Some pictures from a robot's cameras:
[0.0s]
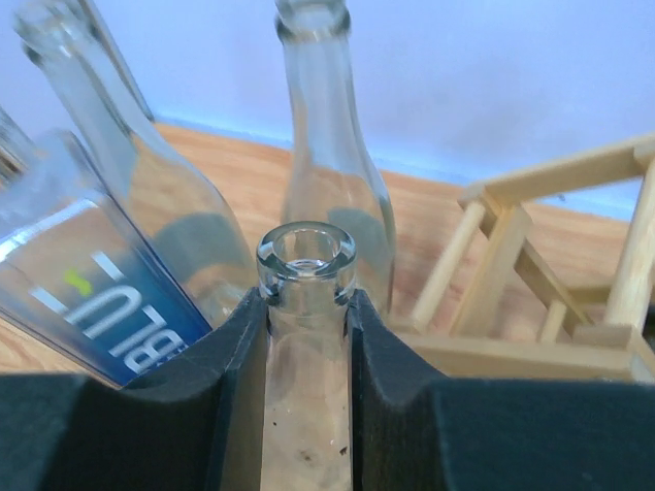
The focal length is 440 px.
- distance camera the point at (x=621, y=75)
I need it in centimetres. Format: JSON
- {"result_cm": 36.8}
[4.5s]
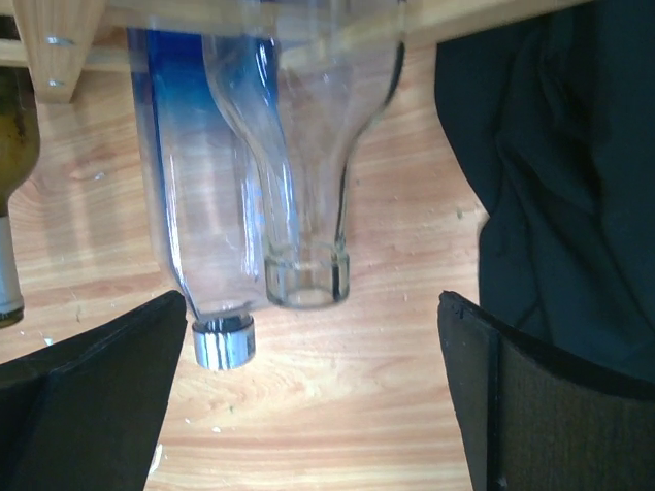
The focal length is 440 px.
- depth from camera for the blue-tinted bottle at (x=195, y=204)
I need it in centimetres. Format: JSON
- {"result_cm": 21.2}
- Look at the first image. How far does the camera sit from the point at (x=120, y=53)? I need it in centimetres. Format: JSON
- {"result_cm": 56.1}
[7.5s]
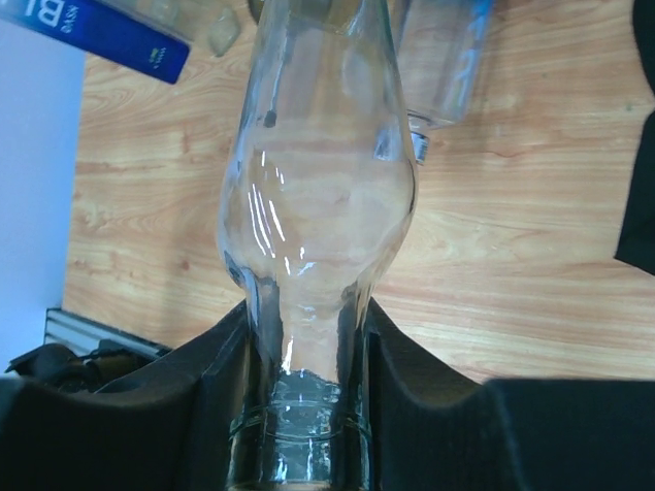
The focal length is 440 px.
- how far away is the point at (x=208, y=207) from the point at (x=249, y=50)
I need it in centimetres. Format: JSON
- {"result_cm": 20.3}
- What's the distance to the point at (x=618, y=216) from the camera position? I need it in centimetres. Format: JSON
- {"result_cm": 31.4}
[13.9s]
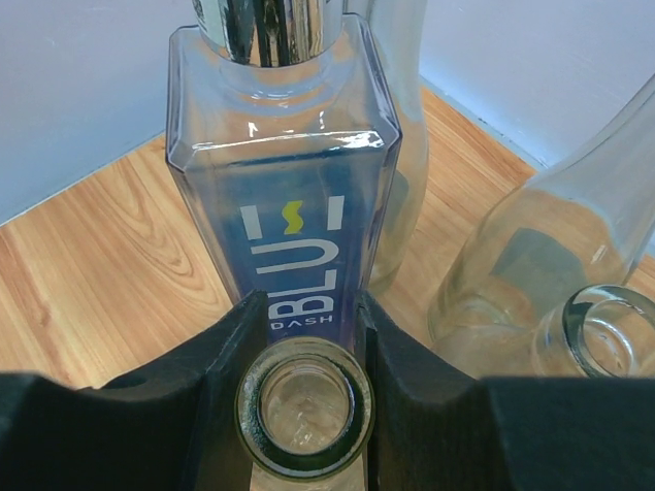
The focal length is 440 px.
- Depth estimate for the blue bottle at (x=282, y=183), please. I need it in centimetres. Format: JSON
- {"result_cm": 11.7}
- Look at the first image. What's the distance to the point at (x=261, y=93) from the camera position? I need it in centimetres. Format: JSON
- {"result_cm": 53.0}
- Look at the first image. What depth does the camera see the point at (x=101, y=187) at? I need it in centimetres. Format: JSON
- {"result_cm": 16.7}
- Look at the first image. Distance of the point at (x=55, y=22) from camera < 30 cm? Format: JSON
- {"result": true}
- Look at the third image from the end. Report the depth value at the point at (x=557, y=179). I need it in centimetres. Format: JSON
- {"result_cm": 23.6}
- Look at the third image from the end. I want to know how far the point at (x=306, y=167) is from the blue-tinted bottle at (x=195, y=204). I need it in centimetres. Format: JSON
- {"result_cm": 8.3}
